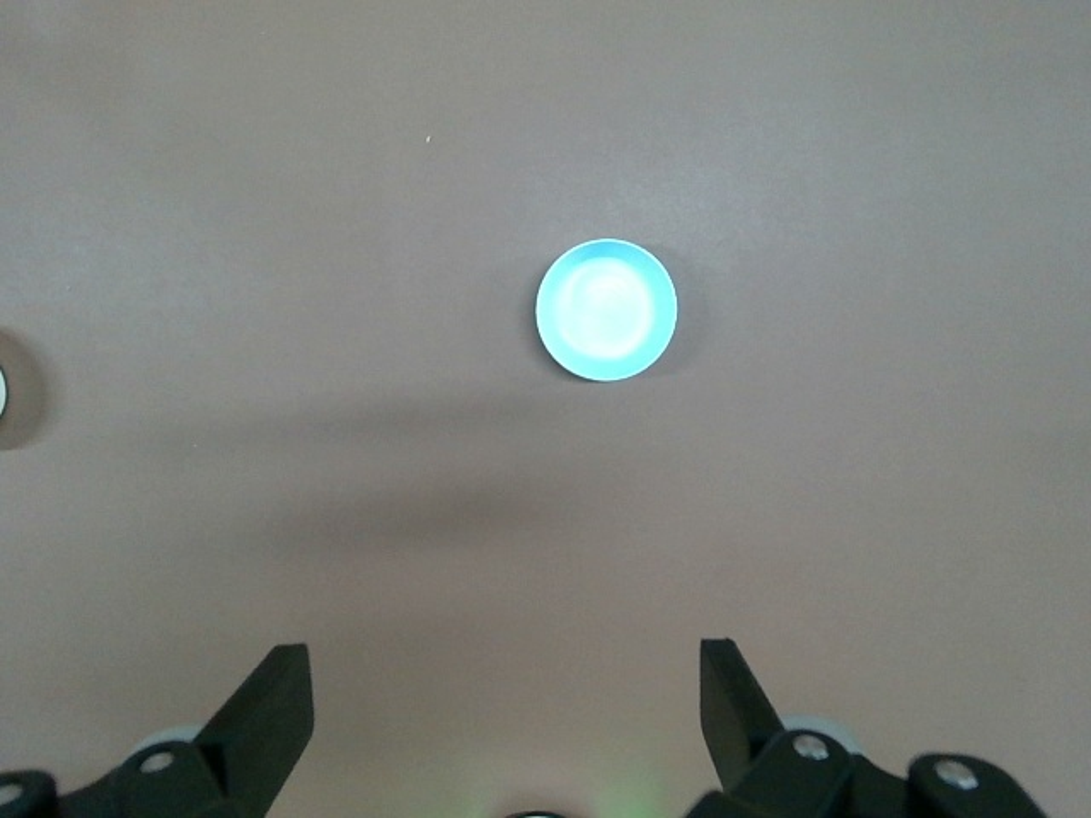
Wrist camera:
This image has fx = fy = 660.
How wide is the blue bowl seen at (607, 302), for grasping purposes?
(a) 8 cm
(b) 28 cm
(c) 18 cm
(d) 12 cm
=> d
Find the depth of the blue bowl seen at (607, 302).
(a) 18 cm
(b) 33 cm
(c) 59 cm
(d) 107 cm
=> c
